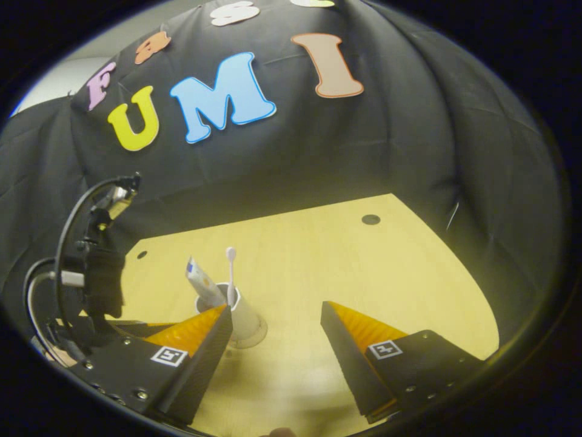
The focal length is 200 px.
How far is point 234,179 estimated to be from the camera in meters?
0.650

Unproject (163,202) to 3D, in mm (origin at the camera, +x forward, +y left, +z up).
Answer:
(713, 550, 84)

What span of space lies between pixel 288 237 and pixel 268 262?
117 mm

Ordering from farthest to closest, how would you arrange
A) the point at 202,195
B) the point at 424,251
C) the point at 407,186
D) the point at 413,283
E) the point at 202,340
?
the point at 202,195, the point at 407,186, the point at 424,251, the point at 413,283, the point at 202,340

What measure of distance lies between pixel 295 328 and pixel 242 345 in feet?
0.317

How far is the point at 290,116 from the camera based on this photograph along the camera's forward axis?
51.1cm

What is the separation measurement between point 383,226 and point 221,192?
55.8 cm

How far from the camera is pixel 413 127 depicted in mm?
460

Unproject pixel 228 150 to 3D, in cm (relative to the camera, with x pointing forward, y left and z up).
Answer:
(59.9, 20.7, 26.2)

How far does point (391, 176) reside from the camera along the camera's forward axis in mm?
586

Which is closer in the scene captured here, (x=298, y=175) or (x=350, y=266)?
(x=350, y=266)

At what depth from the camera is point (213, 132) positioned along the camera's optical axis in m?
0.571

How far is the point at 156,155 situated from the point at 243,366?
2.781 feet

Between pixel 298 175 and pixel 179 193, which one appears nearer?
pixel 298 175

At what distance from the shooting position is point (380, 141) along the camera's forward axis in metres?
0.527

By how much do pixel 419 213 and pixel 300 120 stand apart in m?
0.543

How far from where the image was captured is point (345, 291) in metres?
0.331

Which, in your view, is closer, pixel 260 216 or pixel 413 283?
pixel 413 283

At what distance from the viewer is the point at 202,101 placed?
502mm

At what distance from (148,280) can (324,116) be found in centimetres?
78.4

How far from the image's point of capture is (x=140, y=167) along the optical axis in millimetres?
637

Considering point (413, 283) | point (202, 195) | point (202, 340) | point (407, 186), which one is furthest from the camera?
point (202, 195)

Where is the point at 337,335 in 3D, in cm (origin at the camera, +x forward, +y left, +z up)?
(10.2, -3.2, -8.4)
